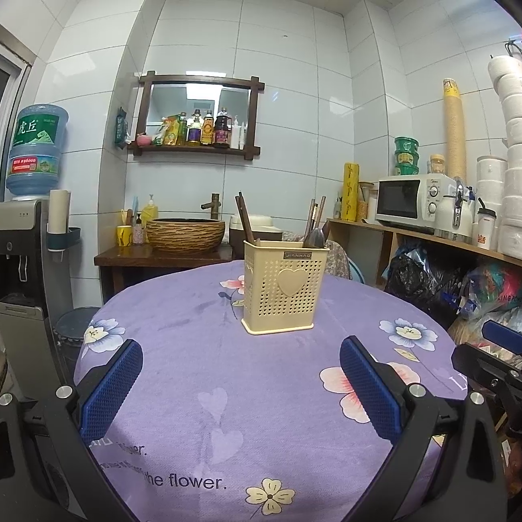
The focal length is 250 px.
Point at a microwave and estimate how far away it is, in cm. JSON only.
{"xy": [417, 200], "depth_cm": 86.5}
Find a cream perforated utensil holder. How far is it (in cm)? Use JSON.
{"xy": [284, 286], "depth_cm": 40.9}
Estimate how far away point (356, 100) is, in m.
1.334
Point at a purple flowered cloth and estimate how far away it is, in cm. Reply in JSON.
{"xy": [241, 401], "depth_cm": 25.9}
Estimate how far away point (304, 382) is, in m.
0.298
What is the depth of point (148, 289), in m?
0.587
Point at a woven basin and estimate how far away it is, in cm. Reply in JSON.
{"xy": [185, 236], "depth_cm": 101.2}
